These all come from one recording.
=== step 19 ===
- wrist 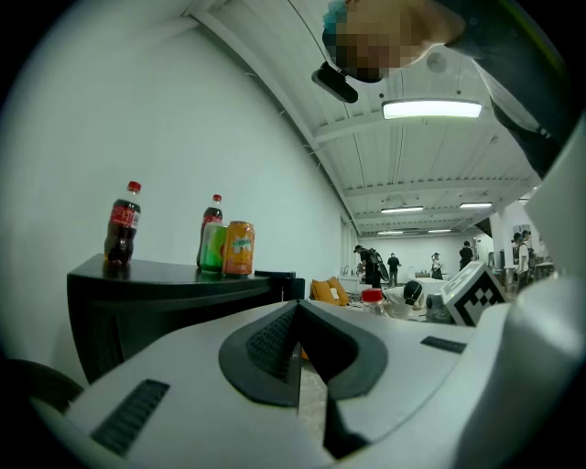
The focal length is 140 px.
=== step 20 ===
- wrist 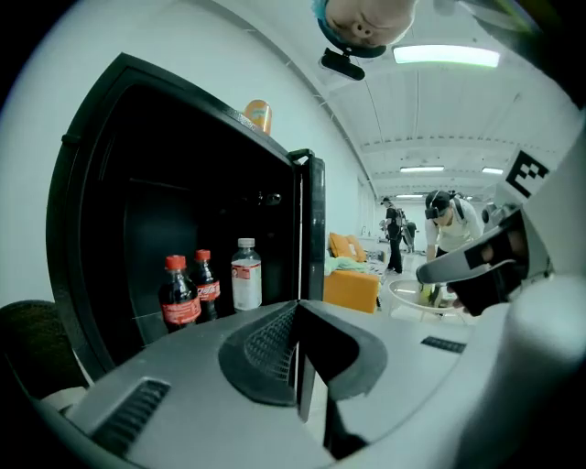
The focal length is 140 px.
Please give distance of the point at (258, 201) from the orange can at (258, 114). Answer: around 0.189 m
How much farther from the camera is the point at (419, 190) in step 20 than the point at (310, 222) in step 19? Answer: 2.158 m
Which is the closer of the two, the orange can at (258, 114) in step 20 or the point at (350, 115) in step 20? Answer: the orange can at (258, 114) in step 20
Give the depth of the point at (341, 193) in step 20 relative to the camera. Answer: around 2.186 m
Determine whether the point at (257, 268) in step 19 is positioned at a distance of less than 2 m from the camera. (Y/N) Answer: Y
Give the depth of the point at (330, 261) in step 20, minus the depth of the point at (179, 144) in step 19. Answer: 0.690 m
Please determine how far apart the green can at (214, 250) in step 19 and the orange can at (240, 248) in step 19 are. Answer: around 0.067 m
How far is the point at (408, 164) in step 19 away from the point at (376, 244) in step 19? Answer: around 3.744 m
